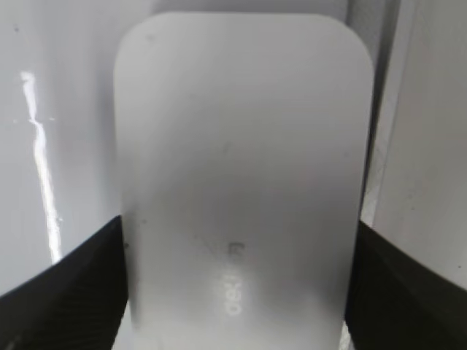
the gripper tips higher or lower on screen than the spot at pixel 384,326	Higher.
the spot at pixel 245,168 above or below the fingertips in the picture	Above.
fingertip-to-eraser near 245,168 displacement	3 mm to the right, 33 mm up and 16 mm back.
